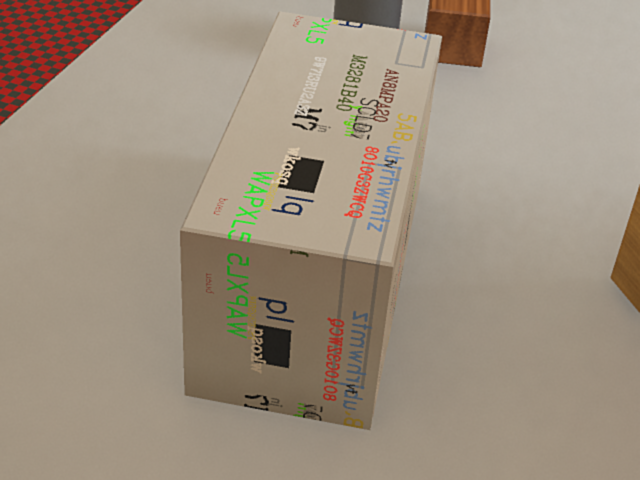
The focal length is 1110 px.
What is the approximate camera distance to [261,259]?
0.314m

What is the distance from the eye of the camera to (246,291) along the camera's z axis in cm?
32.3

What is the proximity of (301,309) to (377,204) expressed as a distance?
0.125 feet

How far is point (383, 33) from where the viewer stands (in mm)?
402

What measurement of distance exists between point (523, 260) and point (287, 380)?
0.121m

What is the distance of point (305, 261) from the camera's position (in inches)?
12.27

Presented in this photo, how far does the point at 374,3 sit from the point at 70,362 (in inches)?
8.55

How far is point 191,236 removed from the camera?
31.4 cm

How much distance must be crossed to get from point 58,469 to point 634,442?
182mm

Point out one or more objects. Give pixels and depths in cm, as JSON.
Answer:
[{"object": "cube", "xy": [460, 29], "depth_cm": 51.2}]

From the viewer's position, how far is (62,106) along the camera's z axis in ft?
1.573

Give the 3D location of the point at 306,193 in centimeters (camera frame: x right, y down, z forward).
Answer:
(-0.4, -1.4, 32.8)

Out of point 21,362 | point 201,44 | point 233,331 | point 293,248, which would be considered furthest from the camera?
point 201,44

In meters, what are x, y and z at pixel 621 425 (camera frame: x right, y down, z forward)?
(0.098, 0.061, 0.361)

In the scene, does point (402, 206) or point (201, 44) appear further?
point (201, 44)

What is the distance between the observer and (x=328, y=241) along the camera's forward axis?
31.2 cm

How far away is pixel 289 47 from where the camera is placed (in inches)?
15.36

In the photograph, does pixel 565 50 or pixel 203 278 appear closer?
pixel 203 278
